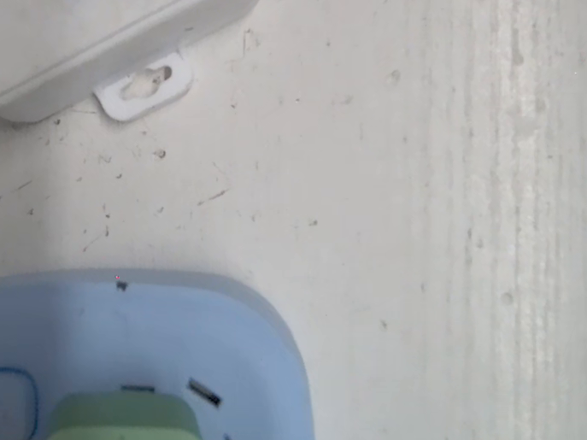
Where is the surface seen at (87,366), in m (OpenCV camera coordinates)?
(-0.045, 0.030, 0.124)

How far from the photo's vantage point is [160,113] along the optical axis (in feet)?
0.509

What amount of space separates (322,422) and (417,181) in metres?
0.061

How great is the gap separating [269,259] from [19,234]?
7.1 centimetres

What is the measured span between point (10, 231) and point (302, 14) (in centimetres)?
10.0

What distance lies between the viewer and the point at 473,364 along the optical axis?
0.160 meters

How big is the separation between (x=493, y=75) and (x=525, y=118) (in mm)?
12

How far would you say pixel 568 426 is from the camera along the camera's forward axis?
16.1 centimetres

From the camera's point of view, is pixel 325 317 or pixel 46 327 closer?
pixel 46 327

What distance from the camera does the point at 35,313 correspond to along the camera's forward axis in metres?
0.123

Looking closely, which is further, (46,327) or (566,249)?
(566,249)

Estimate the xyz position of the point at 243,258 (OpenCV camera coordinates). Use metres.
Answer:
(-0.014, 0.009, 0.157)

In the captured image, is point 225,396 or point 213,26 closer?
point 225,396

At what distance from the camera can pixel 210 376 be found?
0.413 feet

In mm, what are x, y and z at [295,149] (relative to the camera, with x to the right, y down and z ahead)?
(-1, -18, 157)

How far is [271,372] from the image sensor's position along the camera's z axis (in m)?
0.127

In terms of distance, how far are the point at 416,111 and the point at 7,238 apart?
0.116m

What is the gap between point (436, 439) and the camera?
0.160m

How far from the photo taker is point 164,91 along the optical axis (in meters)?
0.150

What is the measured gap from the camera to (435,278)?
15.9 cm
